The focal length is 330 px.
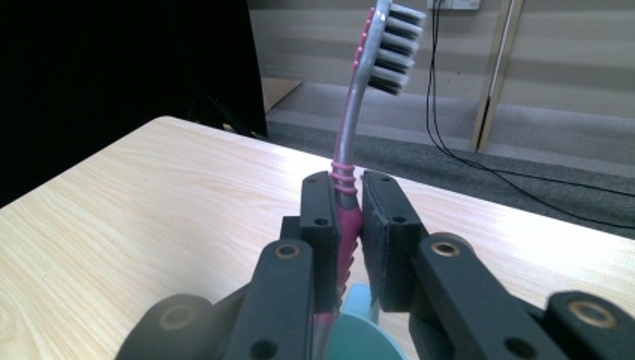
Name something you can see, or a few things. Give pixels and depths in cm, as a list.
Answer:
- toothbrush (345, 186): 10.1 cm

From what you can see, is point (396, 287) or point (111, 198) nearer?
point (396, 287)

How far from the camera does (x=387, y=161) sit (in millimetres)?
1546

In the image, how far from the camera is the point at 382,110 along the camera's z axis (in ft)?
5.749

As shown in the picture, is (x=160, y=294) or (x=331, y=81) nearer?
(x=160, y=294)

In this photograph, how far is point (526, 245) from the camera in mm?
306

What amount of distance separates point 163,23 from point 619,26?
4.948ft

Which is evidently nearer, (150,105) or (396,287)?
(396,287)

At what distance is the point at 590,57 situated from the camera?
3.513 ft

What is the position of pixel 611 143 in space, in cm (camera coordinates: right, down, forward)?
(126.4, -15.6, 138.6)

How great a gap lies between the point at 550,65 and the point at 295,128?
1.188 m

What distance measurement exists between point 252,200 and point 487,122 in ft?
4.258

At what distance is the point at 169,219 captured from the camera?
394 millimetres

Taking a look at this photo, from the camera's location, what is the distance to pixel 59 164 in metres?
1.026

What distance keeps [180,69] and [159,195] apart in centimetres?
108.9

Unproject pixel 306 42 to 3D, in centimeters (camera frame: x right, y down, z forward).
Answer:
(-5.1, -64.8, 154.1)

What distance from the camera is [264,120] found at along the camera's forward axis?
150.4 cm

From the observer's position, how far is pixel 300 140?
1.754m
